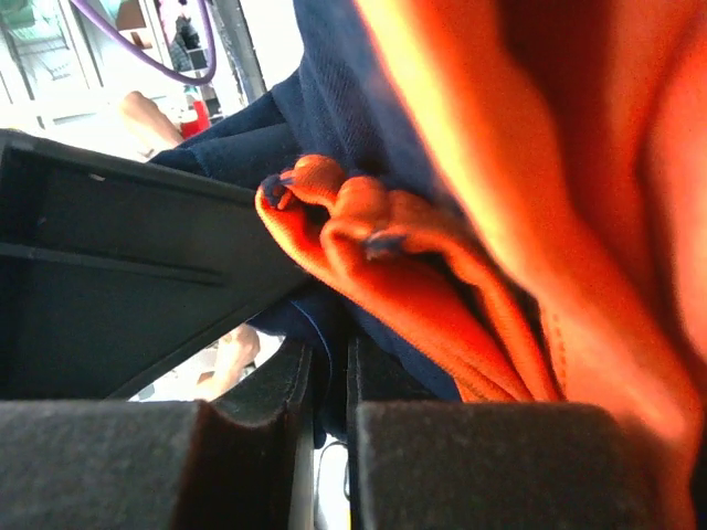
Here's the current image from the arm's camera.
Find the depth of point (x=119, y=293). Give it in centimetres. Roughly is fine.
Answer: That's 10 cm.
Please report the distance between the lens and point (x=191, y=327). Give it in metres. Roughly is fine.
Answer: Point (x=191, y=327) sits about 0.11 m away.
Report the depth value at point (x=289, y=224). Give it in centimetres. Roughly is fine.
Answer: I'd say 10 cm.
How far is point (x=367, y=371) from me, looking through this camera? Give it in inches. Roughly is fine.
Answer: I'd estimate 4 in.
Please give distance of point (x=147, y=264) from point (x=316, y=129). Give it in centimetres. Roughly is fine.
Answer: Around 5 cm, point to point.
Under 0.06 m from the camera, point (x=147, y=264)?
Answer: Nope.
